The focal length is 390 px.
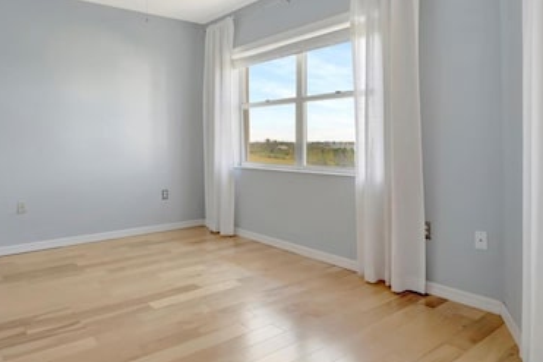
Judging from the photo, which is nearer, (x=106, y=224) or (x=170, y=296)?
(x=170, y=296)

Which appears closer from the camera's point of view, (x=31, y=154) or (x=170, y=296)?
(x=170, y=296)

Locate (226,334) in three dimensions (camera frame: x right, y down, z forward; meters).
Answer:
(-0.28, 0.85, 2.27)

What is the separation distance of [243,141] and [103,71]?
5.92 feet

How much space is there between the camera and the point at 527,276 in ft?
6.38

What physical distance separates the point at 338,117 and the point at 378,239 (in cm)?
112

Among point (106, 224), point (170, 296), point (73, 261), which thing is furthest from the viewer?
point (106, 224)

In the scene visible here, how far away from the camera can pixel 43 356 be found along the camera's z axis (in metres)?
1.94

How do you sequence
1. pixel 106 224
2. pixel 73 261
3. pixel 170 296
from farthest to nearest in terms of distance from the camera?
1. pixel 106 224
2. pixel 73 261
3. pixel 170 296

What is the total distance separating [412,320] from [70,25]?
4.05 meters

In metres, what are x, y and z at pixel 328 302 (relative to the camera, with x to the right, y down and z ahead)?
(0.36, 0.80, 2.80)

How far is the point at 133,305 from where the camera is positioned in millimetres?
2600

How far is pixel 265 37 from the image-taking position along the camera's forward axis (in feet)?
13.3

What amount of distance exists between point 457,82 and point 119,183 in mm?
3457

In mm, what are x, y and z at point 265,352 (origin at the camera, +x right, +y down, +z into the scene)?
(-51, 870, 2118)

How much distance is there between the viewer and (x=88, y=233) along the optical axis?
412cm

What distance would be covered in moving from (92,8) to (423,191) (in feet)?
12.2

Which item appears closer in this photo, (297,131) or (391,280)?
(391,280)

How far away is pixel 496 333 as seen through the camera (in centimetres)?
244

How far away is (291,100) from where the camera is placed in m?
3.98

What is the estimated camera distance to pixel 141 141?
450 cm

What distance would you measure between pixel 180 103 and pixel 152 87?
42 cm

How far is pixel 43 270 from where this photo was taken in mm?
3194
